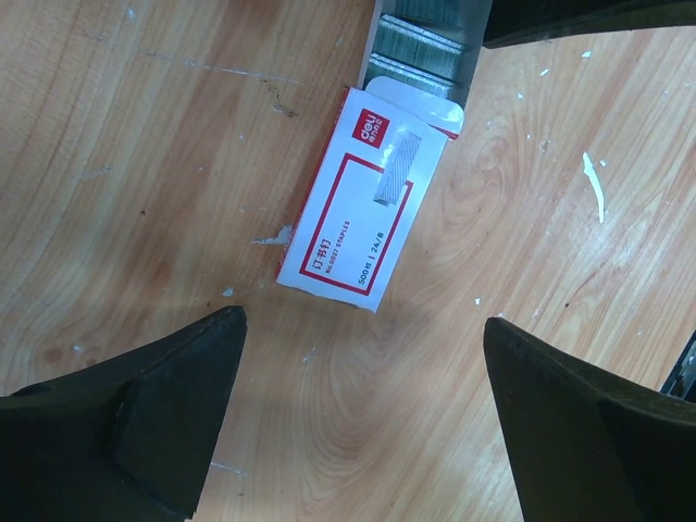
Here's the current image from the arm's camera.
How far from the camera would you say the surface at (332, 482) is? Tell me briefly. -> About 18.4 centimeters from the camera.
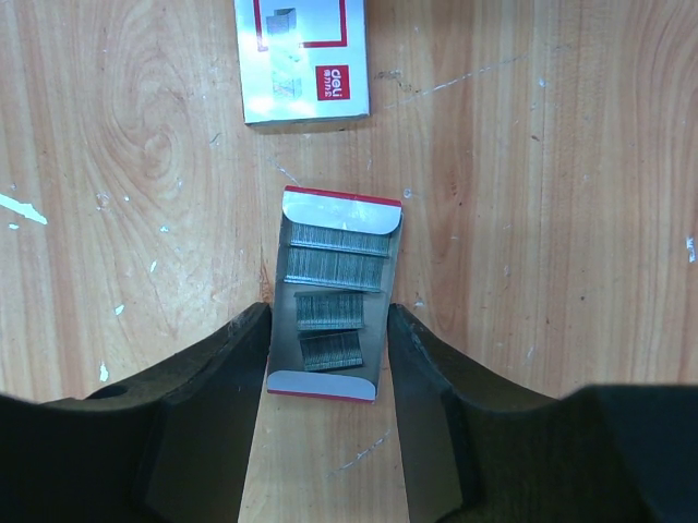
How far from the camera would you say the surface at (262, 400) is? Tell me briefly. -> About 16.0 centimeters from the camera.
